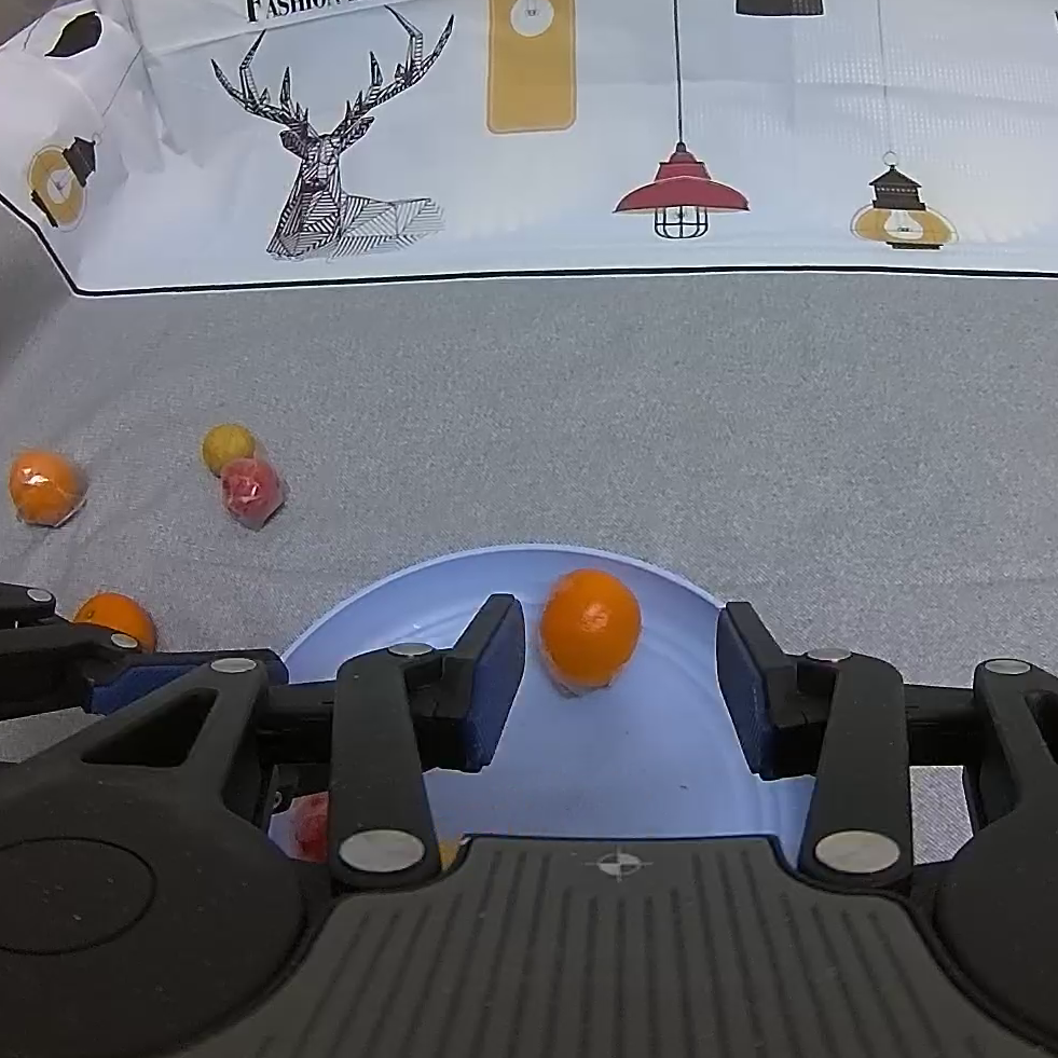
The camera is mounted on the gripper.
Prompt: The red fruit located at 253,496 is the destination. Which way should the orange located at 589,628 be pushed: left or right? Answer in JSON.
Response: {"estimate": "left"}

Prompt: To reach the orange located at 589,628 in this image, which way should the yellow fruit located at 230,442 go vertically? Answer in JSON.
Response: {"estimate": "down"}

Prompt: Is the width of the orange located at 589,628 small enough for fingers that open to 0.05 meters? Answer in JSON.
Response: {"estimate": true}

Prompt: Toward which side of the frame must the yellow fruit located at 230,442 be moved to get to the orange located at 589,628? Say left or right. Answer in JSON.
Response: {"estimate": "right"}

